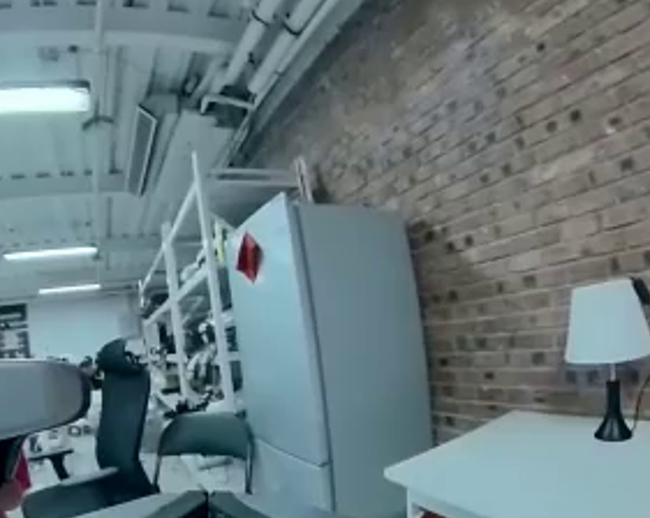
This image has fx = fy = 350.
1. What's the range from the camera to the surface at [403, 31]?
1.44m.
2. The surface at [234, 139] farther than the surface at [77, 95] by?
0.94m.
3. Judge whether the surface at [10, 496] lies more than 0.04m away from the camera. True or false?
True.
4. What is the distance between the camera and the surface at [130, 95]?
2.18m.
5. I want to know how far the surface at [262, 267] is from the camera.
1.21m.
